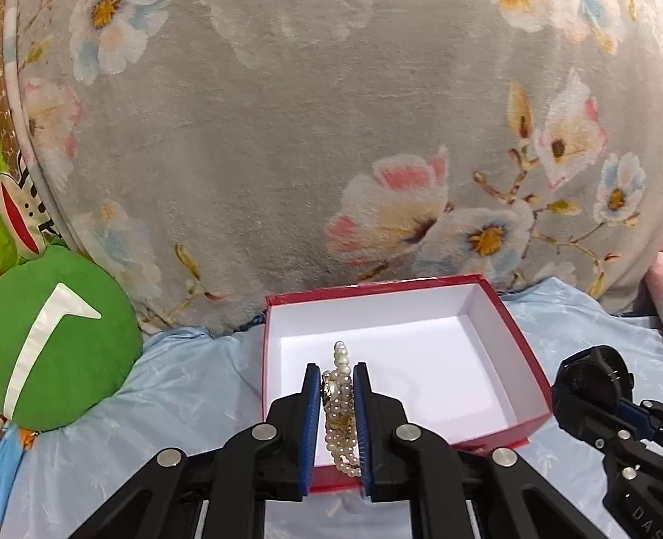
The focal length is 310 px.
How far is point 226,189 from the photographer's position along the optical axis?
39.1 centimetres

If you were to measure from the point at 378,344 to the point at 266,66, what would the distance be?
1.336ft

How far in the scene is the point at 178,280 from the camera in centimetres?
47.5

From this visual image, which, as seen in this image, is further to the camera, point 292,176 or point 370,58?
point 292,176

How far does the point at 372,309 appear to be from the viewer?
0.46 metres

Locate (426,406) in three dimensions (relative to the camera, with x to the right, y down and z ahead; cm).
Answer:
(12.6, 17.9, 37.5)

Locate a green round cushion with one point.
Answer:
(55,342)

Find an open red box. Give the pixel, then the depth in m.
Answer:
[510,328], 0.374 m

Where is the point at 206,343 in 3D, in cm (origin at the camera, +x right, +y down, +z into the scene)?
(-21.2, 12.3, 49.4)

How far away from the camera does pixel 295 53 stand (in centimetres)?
28.7

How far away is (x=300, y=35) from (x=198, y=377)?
0.48m

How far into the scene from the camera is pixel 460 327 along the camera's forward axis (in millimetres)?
479

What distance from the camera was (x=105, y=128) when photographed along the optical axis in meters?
0.31

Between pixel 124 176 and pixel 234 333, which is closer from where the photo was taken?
pixel 124 176

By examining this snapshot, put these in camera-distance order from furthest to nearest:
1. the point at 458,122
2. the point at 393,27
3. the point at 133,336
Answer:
the point at 133,336, the point at 458,122, the point at 393,27

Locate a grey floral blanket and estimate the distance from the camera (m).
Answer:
[336, 138], 0.355 m

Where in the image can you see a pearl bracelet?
(339, 418)

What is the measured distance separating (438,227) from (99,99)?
1.720ft

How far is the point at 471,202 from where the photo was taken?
1.399 ft

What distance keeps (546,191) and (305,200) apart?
38.1 centimetres

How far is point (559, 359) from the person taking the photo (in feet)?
1.36
